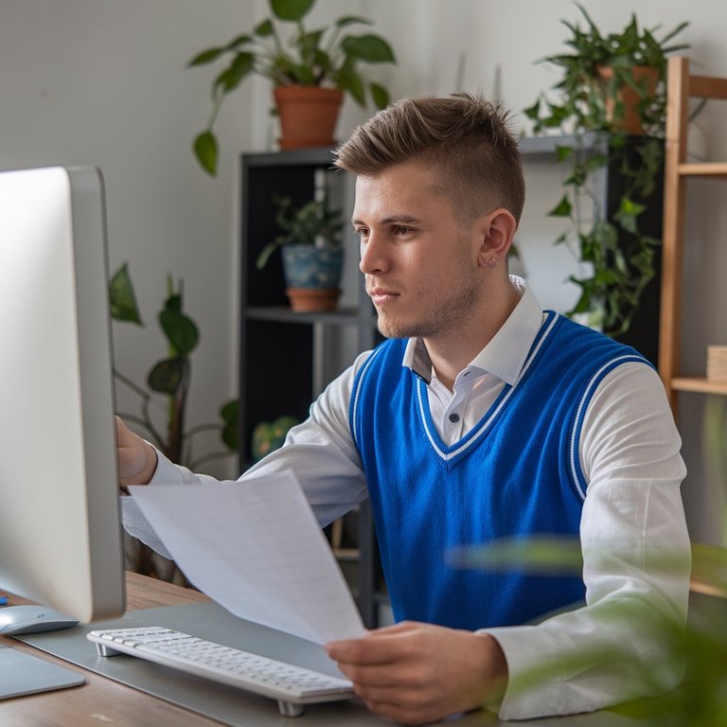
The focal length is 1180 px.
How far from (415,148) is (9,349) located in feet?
2.75

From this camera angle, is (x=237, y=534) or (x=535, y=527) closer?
(x=237, y=534)

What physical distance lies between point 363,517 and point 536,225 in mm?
914

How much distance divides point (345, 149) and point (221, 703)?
0.86 m

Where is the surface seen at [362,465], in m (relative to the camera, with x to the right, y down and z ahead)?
(0.00, 0.16, 1.84)

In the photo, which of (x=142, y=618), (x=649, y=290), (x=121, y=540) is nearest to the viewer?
(x=121, y=540)

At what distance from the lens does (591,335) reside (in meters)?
1.64

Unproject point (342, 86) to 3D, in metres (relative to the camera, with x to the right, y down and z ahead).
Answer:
(-0.06, -0.81, 3.44)

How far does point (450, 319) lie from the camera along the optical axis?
167cm

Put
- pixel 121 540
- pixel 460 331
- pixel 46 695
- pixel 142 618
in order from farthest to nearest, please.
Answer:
pixel 460 331
pixel 142 618
pixel 46 695
pixel 121 540

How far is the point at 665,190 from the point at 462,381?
48.7 inches

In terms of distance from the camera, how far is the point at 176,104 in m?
3.77

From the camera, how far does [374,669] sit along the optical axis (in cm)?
103

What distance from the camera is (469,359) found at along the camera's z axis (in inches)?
66.3

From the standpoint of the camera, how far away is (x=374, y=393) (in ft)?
5.91

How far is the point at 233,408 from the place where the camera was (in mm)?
3770

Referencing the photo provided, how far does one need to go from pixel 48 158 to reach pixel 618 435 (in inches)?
99.5

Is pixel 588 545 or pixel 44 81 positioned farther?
pixel 44 81

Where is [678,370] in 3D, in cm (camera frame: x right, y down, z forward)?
(73, 2, 274)

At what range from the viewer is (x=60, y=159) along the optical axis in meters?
3.54

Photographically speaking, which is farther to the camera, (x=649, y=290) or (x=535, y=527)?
(x=649, y=290)

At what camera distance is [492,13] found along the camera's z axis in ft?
10.8

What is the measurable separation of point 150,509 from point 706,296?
6.79ft
